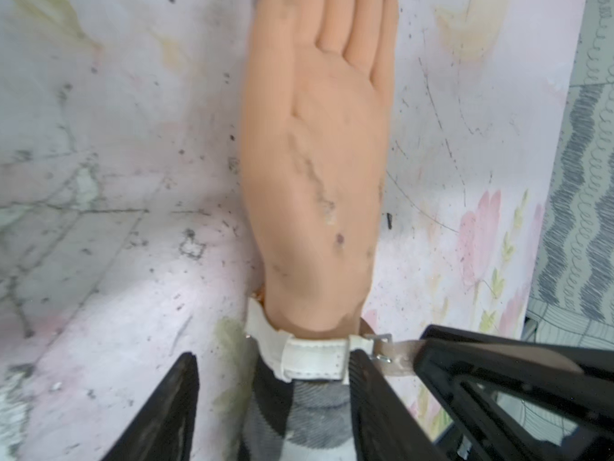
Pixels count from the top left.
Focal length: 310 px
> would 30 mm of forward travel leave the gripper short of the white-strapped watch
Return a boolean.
False
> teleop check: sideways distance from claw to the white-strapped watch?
Right 9 mm.
